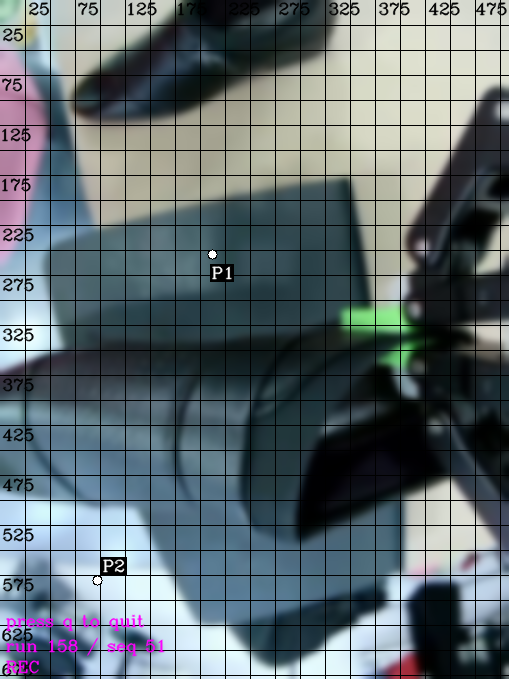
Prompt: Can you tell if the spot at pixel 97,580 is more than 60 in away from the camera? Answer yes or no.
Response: yes

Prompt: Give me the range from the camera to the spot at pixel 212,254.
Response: 11.2 in

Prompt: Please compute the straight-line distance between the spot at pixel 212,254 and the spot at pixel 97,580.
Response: 92.4 in

